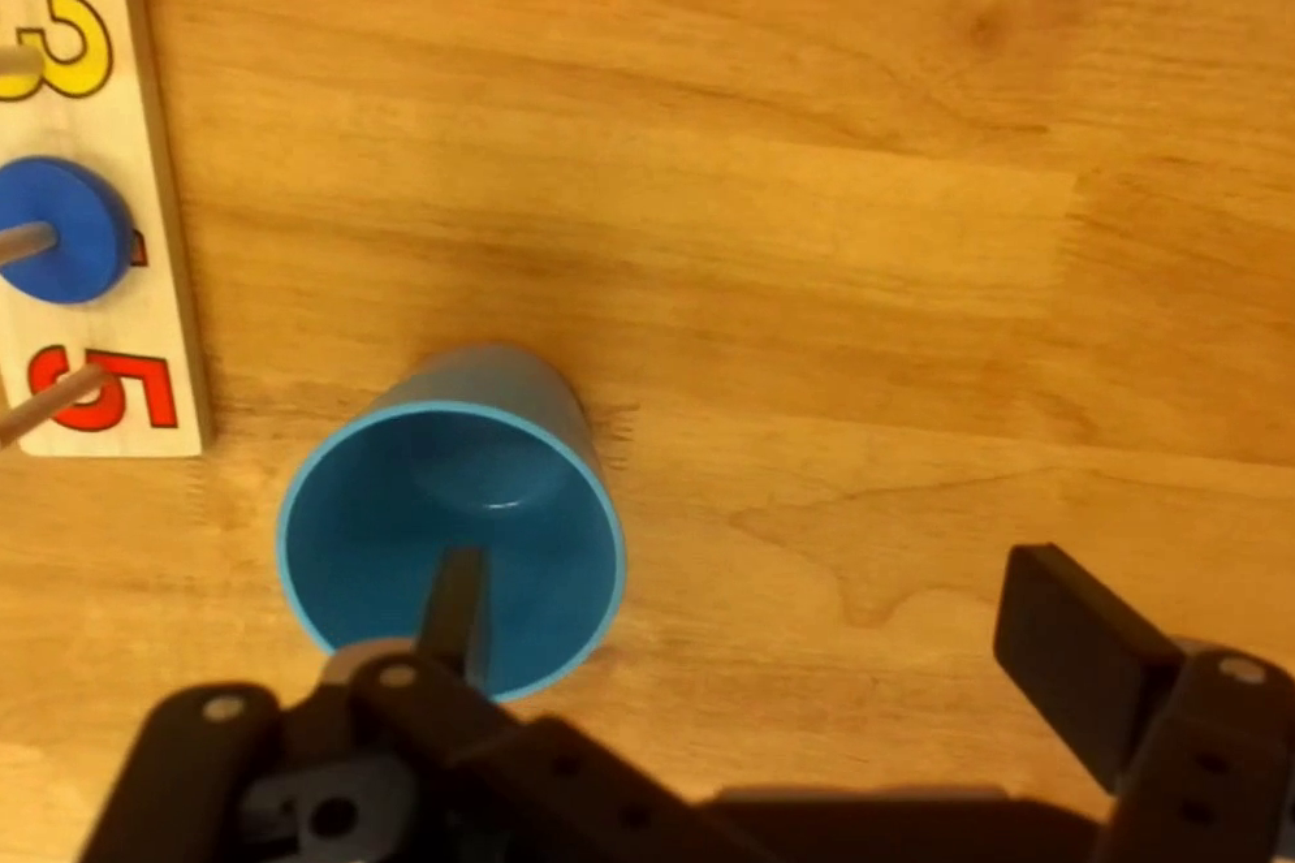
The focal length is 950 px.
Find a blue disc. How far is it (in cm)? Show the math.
Location: (89, 242)
Opposite edges: (8, 283), (98, 176)
Size in the image = √((98 − 8)² + (283 − 176)²) = 140 px
Actual size ≈ 3.9 cm
Distance from the camera = focal length × actual size / size in the image = 950 × 3.9 / 140 = 26.5 cm
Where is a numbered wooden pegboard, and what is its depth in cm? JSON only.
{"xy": [96, 132], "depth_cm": 24.9}
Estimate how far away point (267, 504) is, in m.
0.302
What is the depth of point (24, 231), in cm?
23.8
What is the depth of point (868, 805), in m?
0.095
